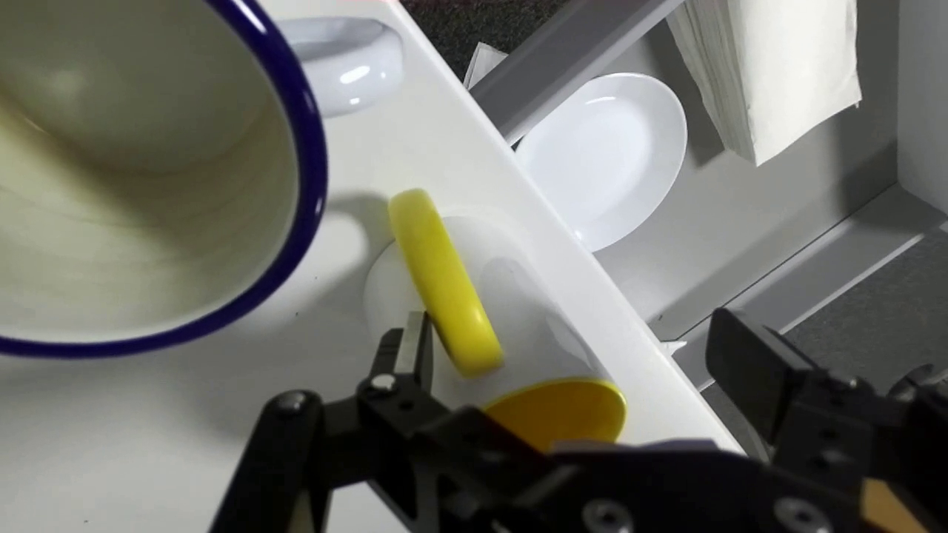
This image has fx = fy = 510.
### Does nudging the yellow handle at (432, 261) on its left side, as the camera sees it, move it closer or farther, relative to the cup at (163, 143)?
farther

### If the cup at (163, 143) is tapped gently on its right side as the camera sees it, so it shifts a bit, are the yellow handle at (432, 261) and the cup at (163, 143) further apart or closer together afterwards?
further apart

